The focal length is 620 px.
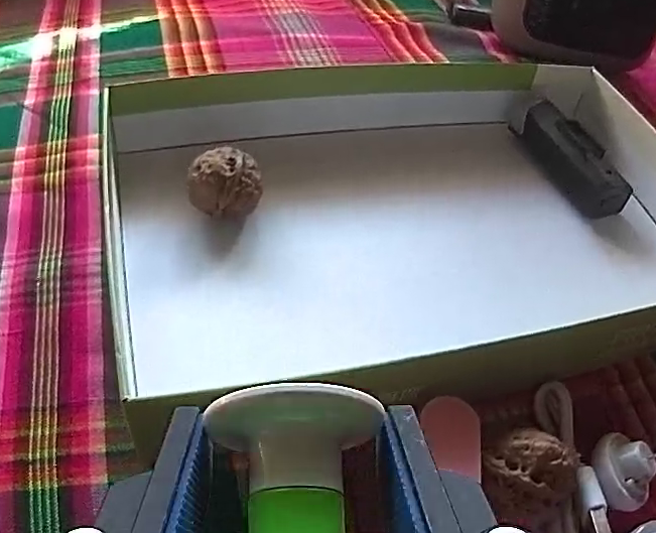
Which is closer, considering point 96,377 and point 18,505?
point 18,505

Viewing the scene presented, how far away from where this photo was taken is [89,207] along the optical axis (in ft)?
0.757

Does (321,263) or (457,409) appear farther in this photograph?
(321,263)

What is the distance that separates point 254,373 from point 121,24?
0.823 ft

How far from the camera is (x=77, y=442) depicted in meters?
0.167

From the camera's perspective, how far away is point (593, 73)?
0.289 meters

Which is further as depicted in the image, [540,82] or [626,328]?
[540,82]

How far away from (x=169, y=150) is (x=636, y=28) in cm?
29.0

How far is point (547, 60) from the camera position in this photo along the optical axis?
360 mm

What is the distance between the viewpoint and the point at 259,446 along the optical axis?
10.6cm

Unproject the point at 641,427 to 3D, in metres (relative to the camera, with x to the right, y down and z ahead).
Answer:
(0.110, 0.056, 0.193)

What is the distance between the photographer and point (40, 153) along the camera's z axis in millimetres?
248

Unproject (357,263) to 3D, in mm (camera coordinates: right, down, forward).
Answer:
(11, -1, 225)

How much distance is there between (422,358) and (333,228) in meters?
0.090

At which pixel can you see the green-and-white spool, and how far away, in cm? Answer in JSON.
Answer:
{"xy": [292, 490], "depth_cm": 10.1}

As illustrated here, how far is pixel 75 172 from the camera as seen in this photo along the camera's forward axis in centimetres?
24.3

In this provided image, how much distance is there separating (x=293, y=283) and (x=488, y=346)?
0.252 feet

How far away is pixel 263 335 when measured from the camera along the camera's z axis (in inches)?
7.84
